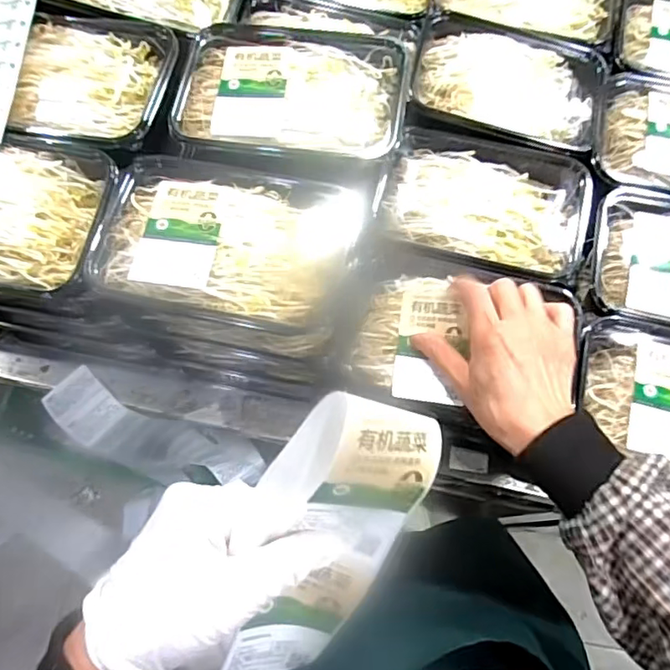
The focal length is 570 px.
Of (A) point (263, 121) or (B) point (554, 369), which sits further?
(A) point (263, 121)

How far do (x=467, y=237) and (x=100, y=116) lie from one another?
320 millimetres

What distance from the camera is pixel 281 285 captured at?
41.4cm

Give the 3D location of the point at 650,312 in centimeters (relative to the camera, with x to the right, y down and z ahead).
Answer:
(25.6, -1.8, 46.3)

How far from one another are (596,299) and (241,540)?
35.5cm

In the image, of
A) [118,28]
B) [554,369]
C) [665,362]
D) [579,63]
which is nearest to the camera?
[554,369]

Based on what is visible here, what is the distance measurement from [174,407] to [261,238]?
29.3cm

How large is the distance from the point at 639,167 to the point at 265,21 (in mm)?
385

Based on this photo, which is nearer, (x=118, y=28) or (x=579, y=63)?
(x=118, y=28)

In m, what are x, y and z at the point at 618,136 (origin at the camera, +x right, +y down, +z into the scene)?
(0.260, -0.182, 0.522)

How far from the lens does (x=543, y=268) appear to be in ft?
1.61

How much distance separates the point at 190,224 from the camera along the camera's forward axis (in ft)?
1.36

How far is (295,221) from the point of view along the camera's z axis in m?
0.43

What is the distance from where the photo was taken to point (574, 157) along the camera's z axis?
1.672 ft

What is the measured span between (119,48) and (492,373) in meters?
0.41

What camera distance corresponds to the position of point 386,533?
28.7cm

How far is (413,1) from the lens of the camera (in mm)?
585

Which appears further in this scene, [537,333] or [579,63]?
[579,63]

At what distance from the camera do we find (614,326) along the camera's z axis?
0.47 m

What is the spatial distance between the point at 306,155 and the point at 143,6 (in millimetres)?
214

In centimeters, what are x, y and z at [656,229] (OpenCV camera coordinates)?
(27.3, -9.0, 48.5)

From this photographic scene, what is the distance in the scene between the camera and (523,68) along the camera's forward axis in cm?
55.3

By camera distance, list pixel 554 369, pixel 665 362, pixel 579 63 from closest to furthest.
pixel 554 369 < pixel 665 362 < pixel 579 63
